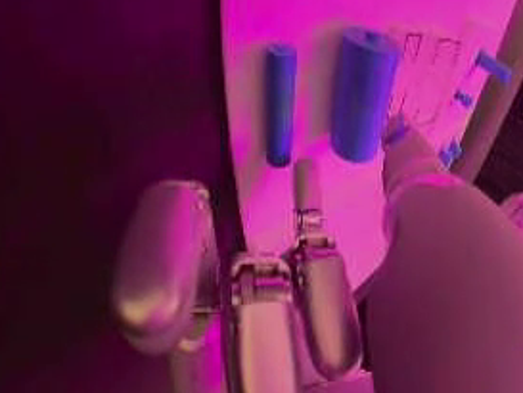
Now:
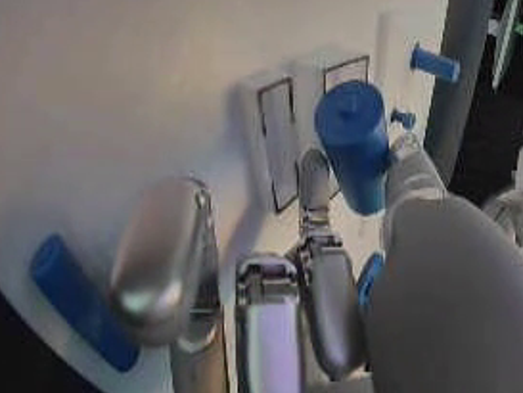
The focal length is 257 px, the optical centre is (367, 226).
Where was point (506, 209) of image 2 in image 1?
[521, 210]
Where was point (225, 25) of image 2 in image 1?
out of view
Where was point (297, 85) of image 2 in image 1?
[422, 41]
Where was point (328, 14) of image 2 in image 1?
[440, 5]
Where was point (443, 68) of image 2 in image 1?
[498, 71]
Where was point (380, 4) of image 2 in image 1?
[467, 10]
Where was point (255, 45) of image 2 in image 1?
[404, 5]
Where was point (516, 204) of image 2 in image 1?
out of view
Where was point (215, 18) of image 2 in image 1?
out of view
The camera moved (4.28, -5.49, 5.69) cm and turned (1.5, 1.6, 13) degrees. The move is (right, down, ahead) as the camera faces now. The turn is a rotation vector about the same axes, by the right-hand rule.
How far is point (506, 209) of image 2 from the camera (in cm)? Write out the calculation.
Same point in image 1: (521, 210)
Lens distortion: too large to triangulate
Estimated depth ~ 35.1 cm
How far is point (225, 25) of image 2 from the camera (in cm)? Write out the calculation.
Same point in image 1: out of view, so can't triangulate
Estimated depth ~ 8.1 cm
